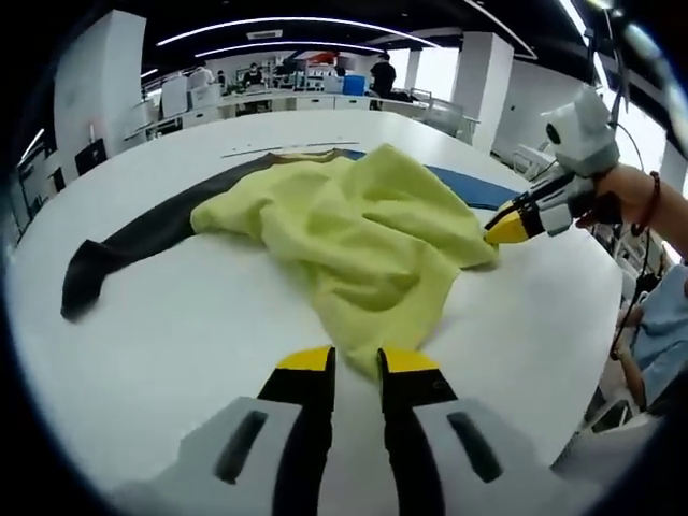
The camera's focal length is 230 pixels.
Query: The spot at pixel (x=454, y=370) to the spot at pixel (x=281, y=96), how far?
A) 135 cm
B) 259 cm
Result: B)
Query: Okay, the spot at pixel (x=284, y=125) versus the spot at pixel (x=292, y=314): which one's closer to the camera?
A) the spot at pixel (x=284, y=125)
B) the spot at pixel (x=292, y=314)
Result: B)
Query: What depth would a depth sensor at the camera report for the spot at pixel (x=281, y=96)?
A) 369 cm
B) 725 cm
C) 188 cm
Result: C)
Query: How far off is the spot at pixel (x=317, y=160) from whoever took this picture?
A) 34 cm
B) 48 cm
C) 24 cm
D) 17 cm
Result: A)
